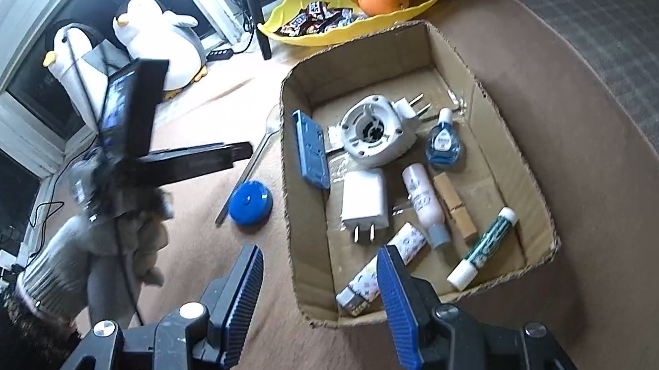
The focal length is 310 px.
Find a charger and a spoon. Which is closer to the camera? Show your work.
Charger: pixel (364, 200), depth ≈ 24.3 cm
Spoon: pixel (263, 142), depth ≈ 36.3 cm
Comparison: 24.3 < 36.3
Answer: charger
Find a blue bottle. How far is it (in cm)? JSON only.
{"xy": [443, 142], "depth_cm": 24.9}
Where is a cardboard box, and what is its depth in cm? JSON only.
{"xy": [501, 148], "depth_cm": 20.2}
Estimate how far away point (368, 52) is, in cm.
31.0
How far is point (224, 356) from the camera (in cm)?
6.5
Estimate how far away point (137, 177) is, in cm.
19.0
